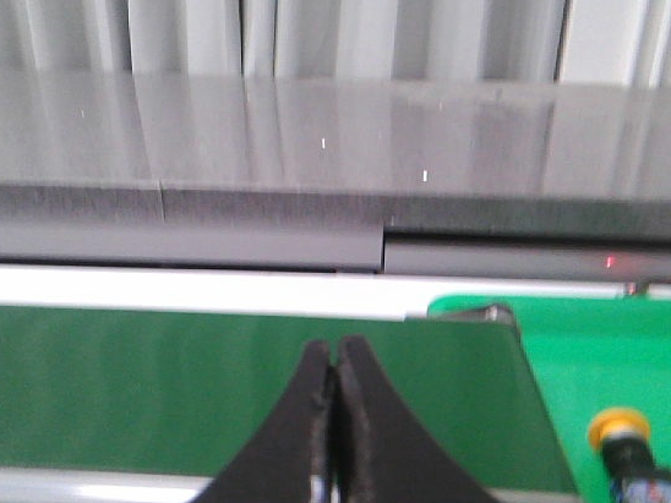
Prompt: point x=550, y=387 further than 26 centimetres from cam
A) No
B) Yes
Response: B) Yes

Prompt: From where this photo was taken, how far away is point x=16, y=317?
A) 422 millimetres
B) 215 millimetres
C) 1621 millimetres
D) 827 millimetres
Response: A) 422 millimetres

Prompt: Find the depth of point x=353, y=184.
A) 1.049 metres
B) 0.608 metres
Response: B) 0.608 metres

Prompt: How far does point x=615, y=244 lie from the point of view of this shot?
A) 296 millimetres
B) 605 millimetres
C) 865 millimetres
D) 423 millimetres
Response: B) 605 millimetres

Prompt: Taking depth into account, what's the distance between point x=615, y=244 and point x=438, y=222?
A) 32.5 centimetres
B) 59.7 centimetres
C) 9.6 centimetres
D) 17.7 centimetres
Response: D) 17.7 centimetres

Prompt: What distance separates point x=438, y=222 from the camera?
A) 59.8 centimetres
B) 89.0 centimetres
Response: A) 59.8 centimetres

